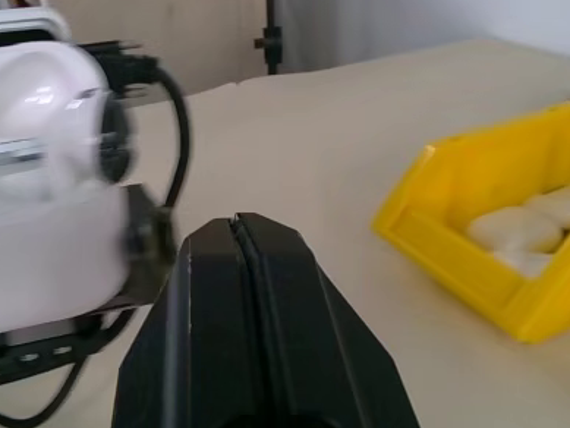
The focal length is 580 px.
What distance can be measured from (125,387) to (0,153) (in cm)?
9.1

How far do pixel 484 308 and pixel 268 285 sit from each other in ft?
0.982

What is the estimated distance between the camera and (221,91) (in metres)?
0.785

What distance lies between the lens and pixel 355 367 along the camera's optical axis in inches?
2.56

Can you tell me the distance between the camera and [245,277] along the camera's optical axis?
0.074 metres

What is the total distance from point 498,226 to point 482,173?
0.123ft

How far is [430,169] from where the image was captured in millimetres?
386

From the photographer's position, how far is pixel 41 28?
15.5cm

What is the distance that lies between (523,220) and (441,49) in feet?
1.793

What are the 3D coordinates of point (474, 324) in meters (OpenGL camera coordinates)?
(0.110, -0.065, -0.361)

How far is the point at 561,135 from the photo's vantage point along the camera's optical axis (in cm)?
45.1

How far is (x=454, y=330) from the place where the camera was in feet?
1.171

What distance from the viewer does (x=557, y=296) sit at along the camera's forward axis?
323 mm

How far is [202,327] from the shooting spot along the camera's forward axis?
2.52 inches

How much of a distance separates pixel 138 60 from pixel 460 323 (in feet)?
0.875

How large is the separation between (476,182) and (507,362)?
5.21 inches

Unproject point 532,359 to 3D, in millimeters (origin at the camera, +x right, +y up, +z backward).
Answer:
(133, -79, -336)

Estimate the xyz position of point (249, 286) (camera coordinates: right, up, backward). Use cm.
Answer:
(-0.5, -0.9, -7.3)
